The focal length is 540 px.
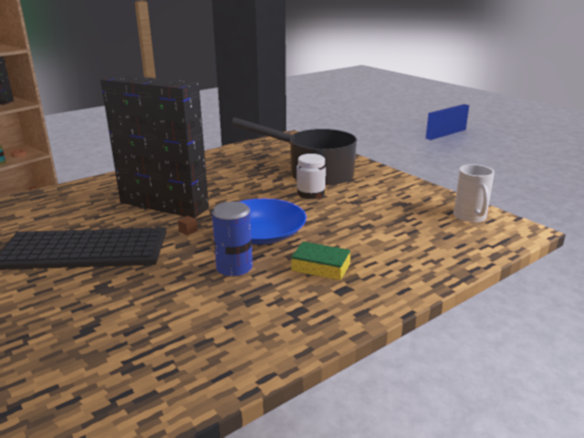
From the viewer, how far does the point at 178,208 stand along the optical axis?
1.18 m

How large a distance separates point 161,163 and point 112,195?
21.5cm

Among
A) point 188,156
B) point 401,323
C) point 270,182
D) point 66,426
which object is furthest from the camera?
point 270,182

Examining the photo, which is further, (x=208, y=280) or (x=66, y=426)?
(x=208, y=280)

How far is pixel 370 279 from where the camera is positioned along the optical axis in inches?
37.64

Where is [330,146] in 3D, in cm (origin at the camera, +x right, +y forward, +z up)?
(10.5, 146.0, 19.6)

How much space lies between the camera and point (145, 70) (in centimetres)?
237.5

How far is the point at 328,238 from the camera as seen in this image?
109.3cm

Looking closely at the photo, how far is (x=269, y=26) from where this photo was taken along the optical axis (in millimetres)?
2318

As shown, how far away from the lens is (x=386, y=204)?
4.058 ft

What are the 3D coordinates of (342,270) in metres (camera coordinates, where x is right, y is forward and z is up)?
(0.089, 0.953, -0.091)

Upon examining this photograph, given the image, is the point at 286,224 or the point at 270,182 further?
the point at 270,182

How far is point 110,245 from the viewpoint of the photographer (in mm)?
1038

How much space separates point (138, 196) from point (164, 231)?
0.547 ft

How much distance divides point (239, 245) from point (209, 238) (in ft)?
0.58

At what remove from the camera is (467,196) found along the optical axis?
44.76 inches

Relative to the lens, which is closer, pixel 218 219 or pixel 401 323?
pixel 401 323

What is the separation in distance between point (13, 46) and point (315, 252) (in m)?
2.11

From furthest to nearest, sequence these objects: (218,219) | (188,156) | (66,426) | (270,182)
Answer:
(270,182) > (188,156) > (218,219) > (66,426)

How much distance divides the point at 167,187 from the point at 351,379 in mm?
1093

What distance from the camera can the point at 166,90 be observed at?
1067mm

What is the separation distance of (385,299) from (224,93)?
6.438 ft

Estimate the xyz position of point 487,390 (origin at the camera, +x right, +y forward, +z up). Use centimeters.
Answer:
(67.6, 186.8, -59.1)
